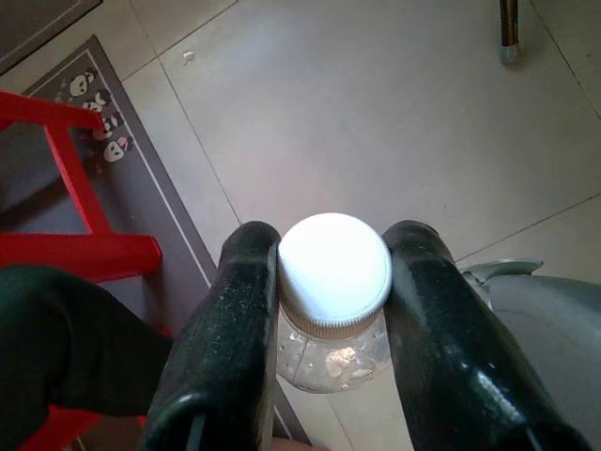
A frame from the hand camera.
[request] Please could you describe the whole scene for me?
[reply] The view looks down on a pale tiled floor, with two black gripper fingers around a clear container topped by a white lid. On the left are red furniture legs and a dark mat decorated with cartoon pandas, along with part of someone's dark clothing. A grey object sits at the right edge, and a thin furniture leg stands near the top right.
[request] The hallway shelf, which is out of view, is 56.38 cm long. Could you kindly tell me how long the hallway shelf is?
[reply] 56.38 cm
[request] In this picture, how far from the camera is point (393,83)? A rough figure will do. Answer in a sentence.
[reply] Measured from the camera, point (393,83) is 64 cm away.
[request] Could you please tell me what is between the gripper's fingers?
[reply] A clear bottle with a white cap
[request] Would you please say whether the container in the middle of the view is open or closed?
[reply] It is closed, with its lid on.
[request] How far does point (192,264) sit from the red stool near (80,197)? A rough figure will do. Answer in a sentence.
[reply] The estimated distance from point (192,264) to the red stool near (80,197) is 23 cm.
